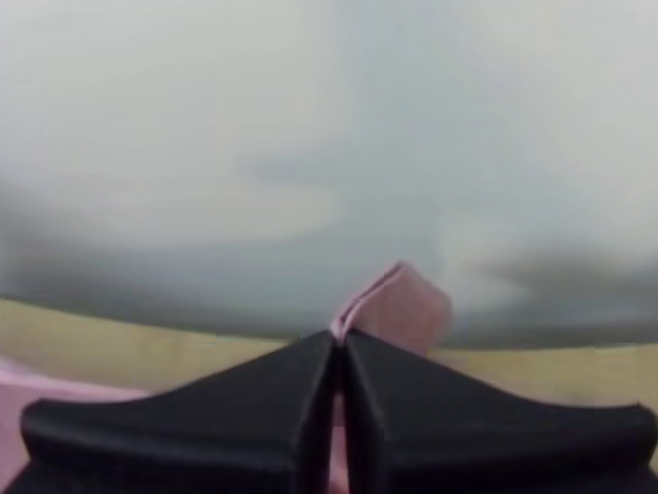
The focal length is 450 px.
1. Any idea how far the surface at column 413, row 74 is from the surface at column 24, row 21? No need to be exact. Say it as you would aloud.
twenty-three centimetres
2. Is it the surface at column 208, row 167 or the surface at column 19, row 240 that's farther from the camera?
the surface at column 19, row 240
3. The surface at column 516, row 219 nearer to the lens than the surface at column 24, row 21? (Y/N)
N
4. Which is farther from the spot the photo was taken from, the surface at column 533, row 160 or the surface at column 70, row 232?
the surface at column 70, row 232
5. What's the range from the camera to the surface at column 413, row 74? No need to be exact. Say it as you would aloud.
twenty-one centimetres
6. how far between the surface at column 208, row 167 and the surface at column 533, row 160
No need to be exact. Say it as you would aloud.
nineteen centimetres
